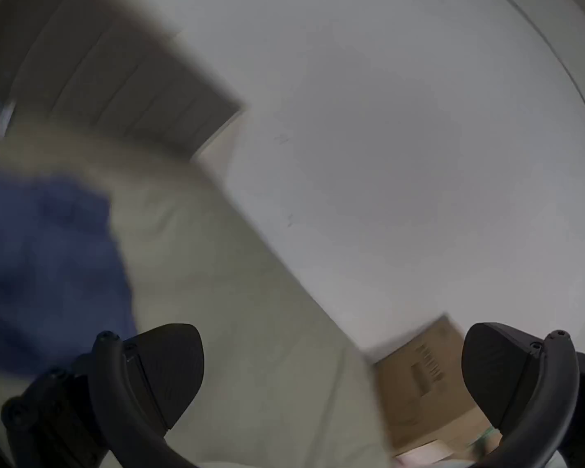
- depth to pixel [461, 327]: 104.3 centimeters.
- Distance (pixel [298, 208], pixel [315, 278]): 35.5 centimeters.
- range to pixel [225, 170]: 113.6 centimeters.
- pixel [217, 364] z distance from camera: 41.4 centimeters.
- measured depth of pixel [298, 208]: 110.4 centimeters.
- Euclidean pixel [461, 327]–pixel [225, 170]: 156.8 centimeters.
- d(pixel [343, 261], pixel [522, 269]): 112.5 centimeters.
